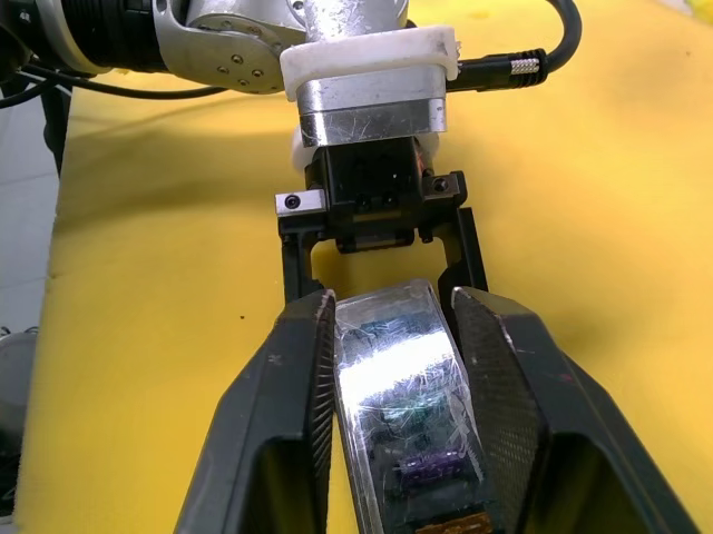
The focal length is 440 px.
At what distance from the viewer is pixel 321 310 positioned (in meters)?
0.086

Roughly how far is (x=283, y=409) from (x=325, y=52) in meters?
0.095

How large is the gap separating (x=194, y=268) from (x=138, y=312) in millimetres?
30

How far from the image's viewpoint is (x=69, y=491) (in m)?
0.147

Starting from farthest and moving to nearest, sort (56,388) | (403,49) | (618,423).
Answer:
(56,388) > (403,49) > (618,423)

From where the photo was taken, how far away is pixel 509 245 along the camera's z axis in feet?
0.685

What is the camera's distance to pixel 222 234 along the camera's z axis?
218 mm

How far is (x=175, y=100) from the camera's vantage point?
297mm

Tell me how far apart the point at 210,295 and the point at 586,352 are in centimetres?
15.8

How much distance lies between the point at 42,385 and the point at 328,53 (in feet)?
0.537

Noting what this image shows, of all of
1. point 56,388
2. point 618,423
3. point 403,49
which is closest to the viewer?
point 618,423

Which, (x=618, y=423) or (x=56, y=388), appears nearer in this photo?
(x=618, y=423)

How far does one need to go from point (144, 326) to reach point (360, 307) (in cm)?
10.2

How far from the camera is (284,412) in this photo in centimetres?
6.2

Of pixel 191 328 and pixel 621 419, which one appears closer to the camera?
pixel 621 419

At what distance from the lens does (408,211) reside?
0.548ft

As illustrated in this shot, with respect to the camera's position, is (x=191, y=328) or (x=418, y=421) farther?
(x=191, y=328)

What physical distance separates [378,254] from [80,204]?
0.538ft

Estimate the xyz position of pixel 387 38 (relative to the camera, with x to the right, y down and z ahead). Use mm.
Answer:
(8, -60, 116)

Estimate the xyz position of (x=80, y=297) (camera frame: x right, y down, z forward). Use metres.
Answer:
(-0.124, 0.015, 0.197)

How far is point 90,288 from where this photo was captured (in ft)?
0.657

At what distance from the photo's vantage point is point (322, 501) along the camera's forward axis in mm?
68

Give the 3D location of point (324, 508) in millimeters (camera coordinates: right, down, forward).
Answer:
(-5, 39, 70)
